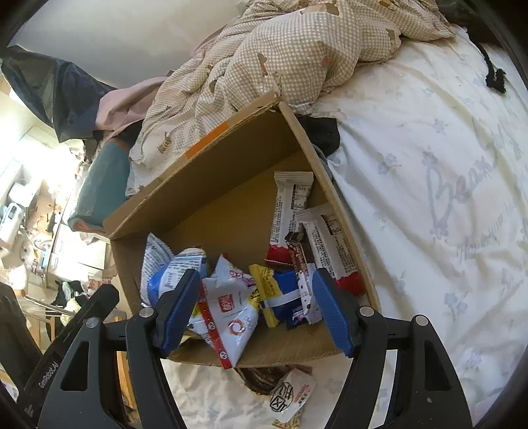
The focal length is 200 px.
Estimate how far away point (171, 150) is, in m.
0.539
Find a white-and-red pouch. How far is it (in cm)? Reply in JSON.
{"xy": [294, 185], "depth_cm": 21.3}
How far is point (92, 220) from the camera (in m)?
0.458
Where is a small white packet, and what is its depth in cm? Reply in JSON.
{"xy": [294, 389], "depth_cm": 16.6}
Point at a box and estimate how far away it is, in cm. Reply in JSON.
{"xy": [213, 200], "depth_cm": 27.2}
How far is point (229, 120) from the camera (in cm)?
30.5
